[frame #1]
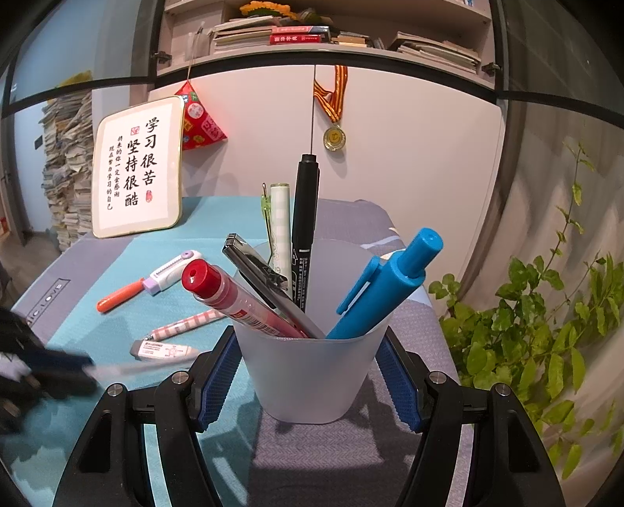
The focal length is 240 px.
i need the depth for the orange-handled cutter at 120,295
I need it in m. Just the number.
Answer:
0.193
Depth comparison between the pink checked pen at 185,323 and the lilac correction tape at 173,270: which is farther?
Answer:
lilac correction tape
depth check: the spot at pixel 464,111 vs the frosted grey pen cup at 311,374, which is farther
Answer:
spot at pixel 464,111
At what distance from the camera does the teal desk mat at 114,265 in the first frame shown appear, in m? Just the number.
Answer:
0.250
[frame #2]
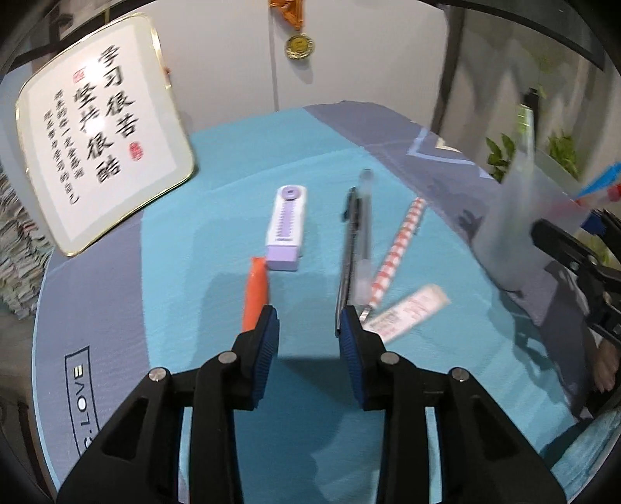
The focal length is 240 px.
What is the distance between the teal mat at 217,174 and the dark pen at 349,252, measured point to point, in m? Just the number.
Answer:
0.162
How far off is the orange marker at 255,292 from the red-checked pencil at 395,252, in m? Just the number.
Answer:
0.095
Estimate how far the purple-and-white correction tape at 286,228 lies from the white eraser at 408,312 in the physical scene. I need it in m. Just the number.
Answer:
0.096
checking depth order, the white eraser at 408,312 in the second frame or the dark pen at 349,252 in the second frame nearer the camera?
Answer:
white eraser
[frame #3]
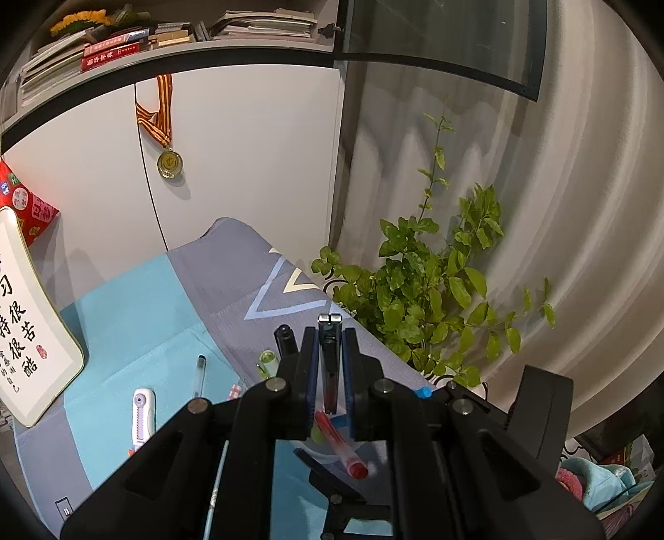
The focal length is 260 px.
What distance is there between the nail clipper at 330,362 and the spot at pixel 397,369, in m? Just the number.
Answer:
0.182
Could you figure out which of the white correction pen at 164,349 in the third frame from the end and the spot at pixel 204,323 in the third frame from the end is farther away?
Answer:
spot at pixel 204,323 in the third frame from the end
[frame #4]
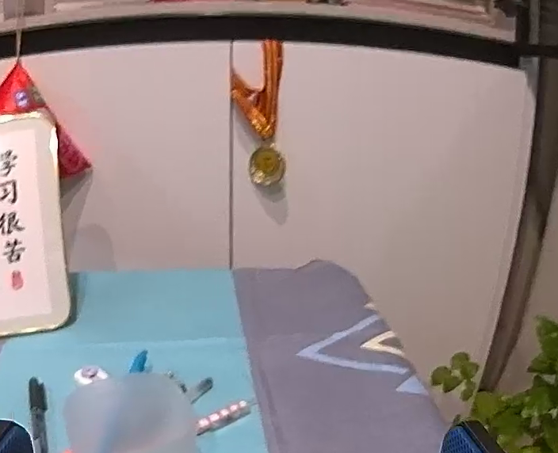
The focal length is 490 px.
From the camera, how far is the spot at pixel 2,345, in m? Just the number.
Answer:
0.434
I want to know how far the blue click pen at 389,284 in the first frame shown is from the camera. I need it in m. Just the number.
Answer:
0.054
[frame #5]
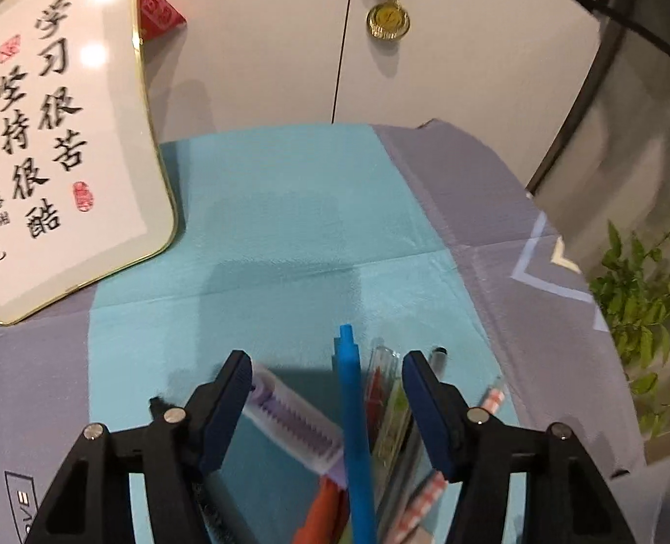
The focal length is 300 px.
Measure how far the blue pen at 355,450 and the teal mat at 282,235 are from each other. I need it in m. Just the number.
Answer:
0.140
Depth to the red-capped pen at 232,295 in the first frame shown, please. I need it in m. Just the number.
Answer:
0.058
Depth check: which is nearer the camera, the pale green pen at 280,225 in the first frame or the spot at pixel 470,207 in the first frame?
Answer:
pale green pen at 280,225 in the first frame
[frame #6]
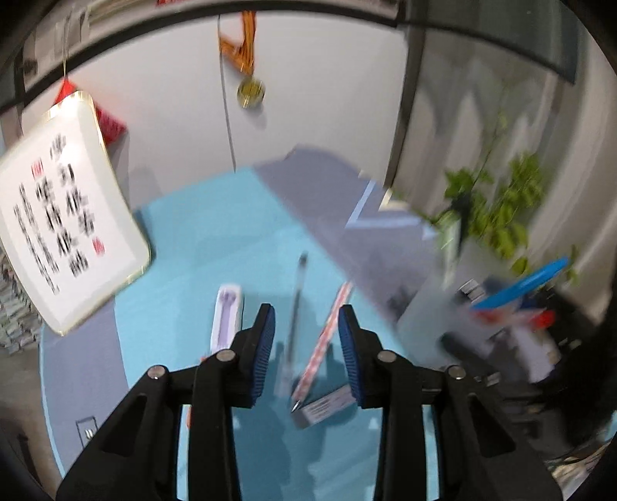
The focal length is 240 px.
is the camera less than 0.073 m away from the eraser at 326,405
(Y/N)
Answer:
N.
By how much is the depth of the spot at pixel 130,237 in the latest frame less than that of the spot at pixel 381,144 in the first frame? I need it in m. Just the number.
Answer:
0.330
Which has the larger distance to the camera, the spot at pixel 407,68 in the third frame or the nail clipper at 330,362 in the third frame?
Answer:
spot at pixel 407,68 in the third frame
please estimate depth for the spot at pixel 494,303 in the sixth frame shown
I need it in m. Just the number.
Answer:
0.122
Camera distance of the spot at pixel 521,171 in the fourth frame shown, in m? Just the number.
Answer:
0.816
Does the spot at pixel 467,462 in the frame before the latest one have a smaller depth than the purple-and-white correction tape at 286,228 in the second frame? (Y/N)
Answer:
Y.
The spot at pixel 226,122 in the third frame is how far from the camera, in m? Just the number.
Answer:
0.455
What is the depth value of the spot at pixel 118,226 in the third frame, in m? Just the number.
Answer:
0.407
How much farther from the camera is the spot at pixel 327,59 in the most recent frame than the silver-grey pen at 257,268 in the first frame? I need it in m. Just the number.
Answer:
0.334
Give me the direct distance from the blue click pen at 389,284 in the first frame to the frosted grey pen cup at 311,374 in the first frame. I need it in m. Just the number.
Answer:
0.055
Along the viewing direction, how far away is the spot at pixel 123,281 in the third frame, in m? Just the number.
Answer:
0.310
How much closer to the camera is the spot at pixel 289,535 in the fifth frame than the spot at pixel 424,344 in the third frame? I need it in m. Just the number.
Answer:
0.452
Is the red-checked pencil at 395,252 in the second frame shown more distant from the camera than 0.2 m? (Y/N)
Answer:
N.
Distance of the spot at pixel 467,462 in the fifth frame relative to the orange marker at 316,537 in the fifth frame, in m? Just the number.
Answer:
0.086
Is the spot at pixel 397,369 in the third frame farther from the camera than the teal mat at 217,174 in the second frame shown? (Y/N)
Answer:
Y.
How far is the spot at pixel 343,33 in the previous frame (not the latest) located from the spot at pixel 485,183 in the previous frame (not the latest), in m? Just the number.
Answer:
0.302
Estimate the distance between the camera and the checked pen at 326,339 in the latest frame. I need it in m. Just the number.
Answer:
0.191
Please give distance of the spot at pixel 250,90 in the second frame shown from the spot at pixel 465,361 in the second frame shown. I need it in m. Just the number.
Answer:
0.589
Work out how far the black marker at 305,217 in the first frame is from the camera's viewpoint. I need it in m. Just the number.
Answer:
0.119
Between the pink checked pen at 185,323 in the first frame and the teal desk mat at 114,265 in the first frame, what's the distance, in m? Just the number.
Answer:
0.183
